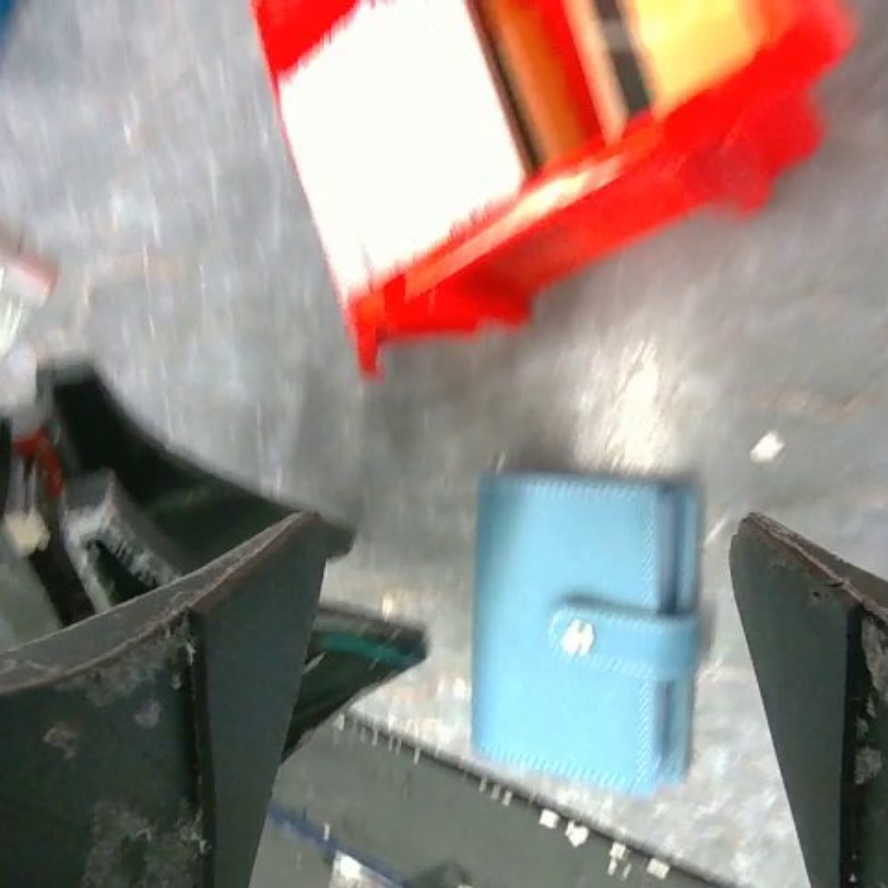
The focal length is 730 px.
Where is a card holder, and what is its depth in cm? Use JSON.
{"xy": [585, 611], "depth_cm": 24.5}
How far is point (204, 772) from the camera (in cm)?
9.6
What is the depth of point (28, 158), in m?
0.404
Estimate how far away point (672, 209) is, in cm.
22.6
